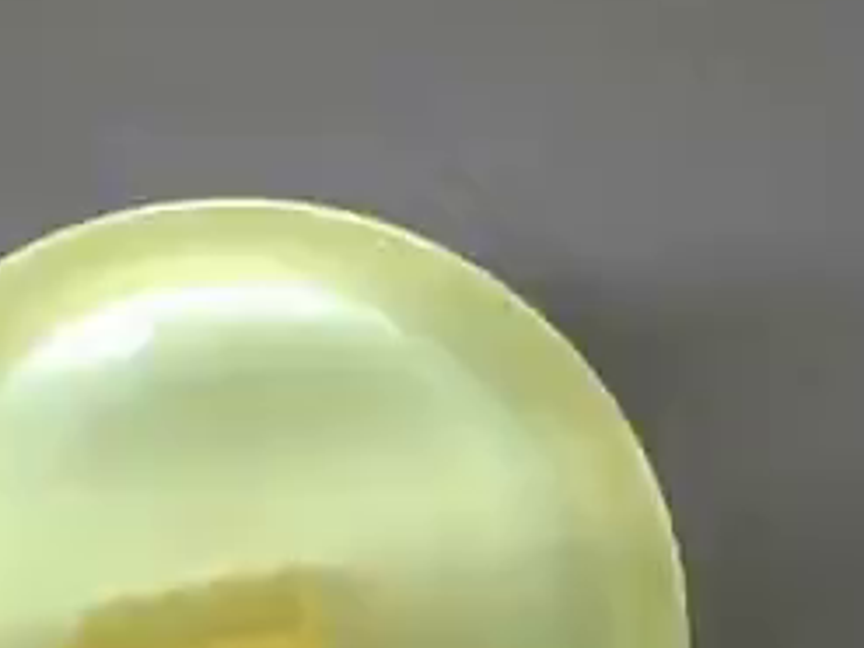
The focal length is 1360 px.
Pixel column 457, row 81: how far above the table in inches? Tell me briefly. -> Its height is 0.0 in.
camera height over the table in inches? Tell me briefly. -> The camera is at 11.4 in.
